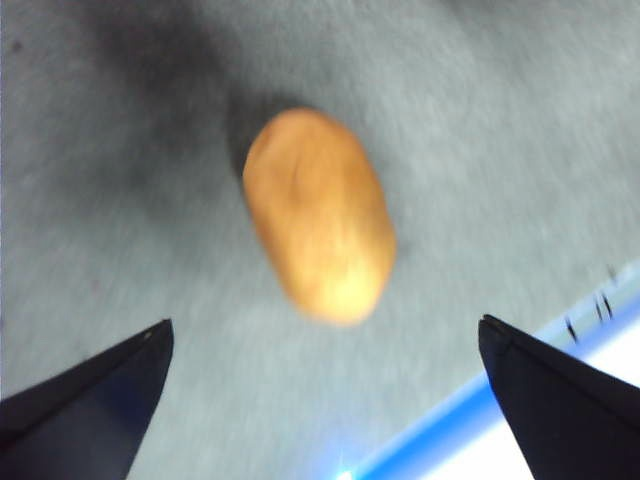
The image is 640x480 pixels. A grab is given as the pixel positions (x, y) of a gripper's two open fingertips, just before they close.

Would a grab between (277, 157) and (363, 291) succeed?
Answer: No

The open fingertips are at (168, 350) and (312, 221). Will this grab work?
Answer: No

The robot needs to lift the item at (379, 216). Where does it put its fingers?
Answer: [[233, 246], [397, 188]]

